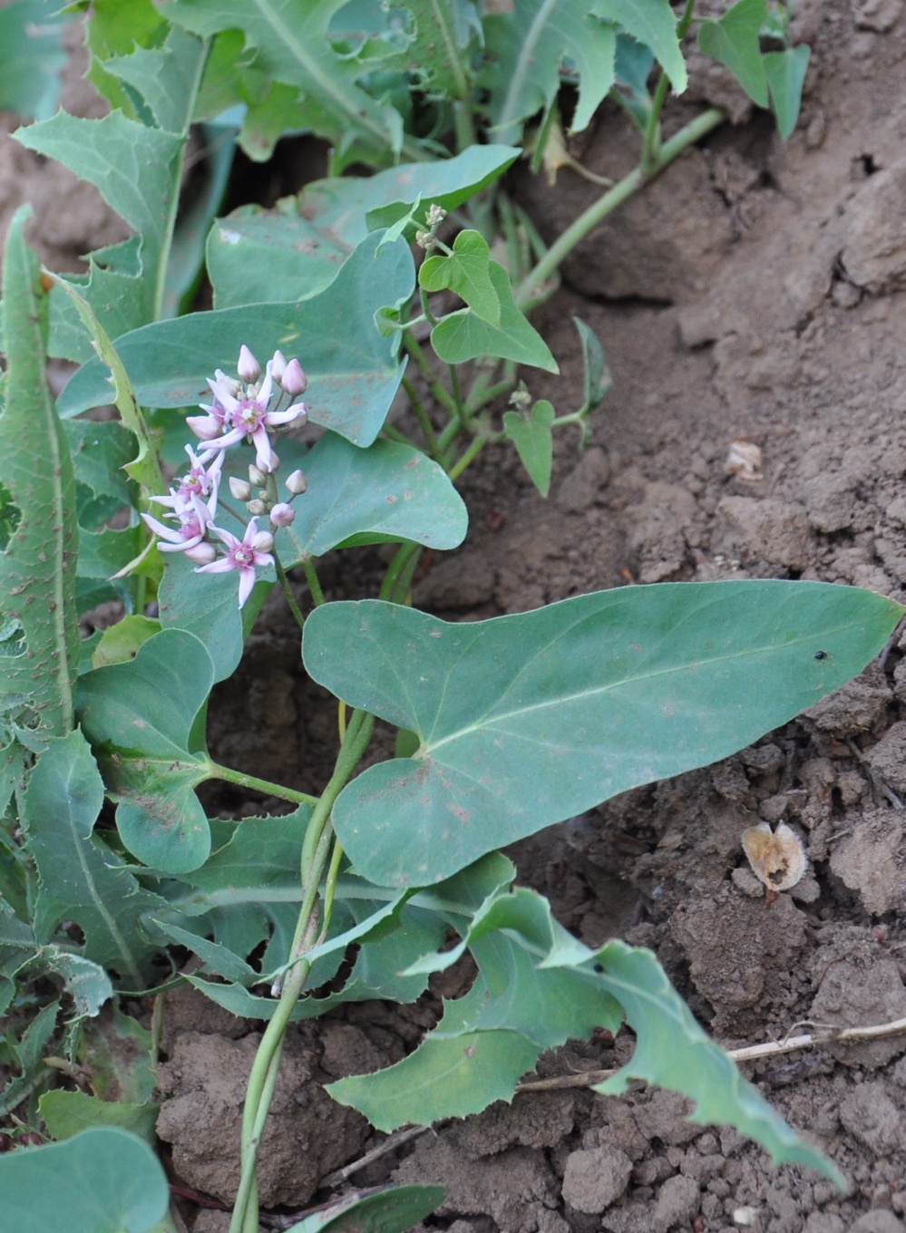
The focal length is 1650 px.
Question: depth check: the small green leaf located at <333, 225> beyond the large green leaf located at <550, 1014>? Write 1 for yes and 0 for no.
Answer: 1

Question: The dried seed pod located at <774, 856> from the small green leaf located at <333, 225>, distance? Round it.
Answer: It comes to 12 cm.

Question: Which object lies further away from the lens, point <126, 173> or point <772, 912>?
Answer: Probably point <126, 173>.

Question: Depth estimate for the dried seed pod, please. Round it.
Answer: The dried seed pod sits about 21 cm away.

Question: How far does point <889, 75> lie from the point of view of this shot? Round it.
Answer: It's roughly 26 cm from the lens.

